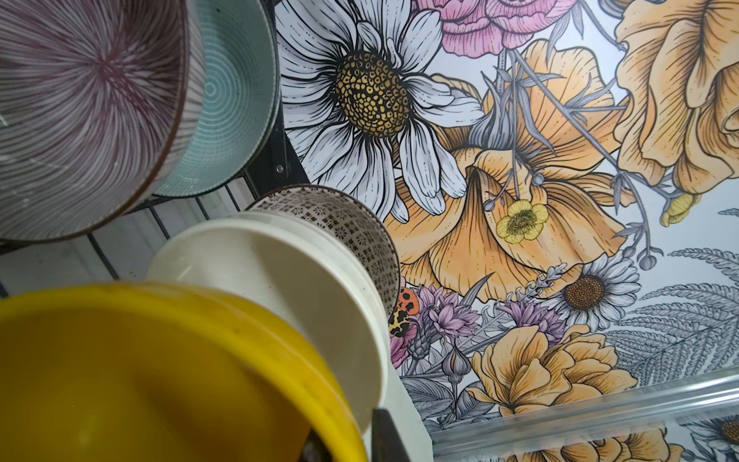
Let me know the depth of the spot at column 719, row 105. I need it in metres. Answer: 0.389 metres
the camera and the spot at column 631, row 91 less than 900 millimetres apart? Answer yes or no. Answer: yes
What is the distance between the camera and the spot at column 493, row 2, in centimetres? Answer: 36.7 centimetres
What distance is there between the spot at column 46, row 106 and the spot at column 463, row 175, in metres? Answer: 0.399 metres
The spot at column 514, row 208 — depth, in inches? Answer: 17.5 inches
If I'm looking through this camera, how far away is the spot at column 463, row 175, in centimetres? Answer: 43.4 centimetres
